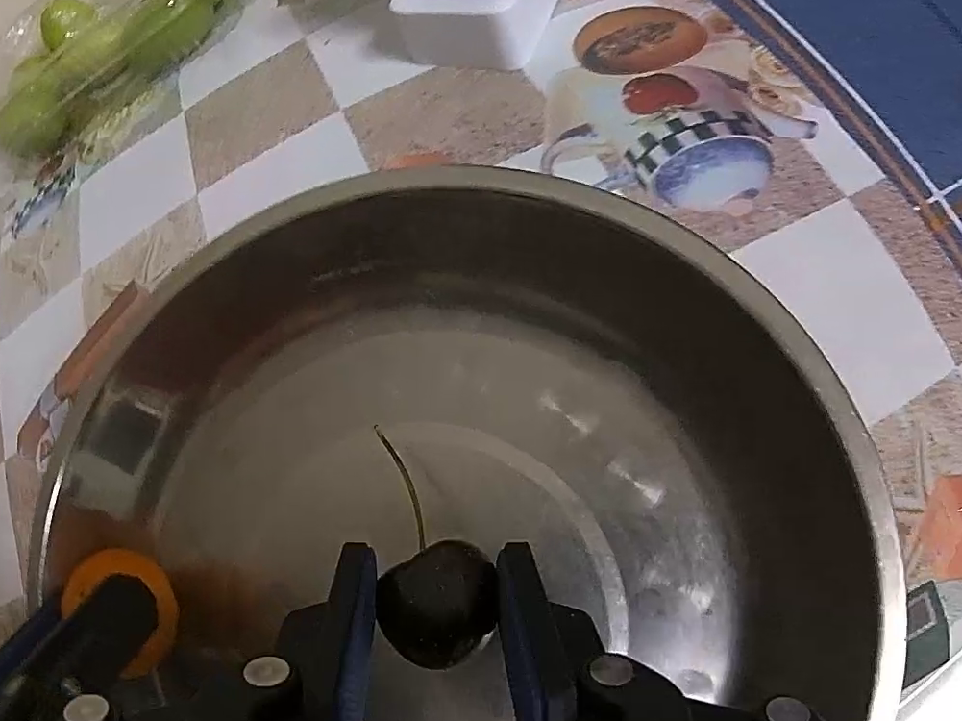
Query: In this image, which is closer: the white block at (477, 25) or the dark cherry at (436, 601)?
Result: dark cherry
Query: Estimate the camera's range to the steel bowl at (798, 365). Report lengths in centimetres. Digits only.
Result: 10.7
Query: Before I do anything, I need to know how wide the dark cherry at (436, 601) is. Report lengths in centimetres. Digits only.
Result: 2.8
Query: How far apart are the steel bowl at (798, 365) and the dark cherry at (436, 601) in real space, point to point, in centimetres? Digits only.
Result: 9.0
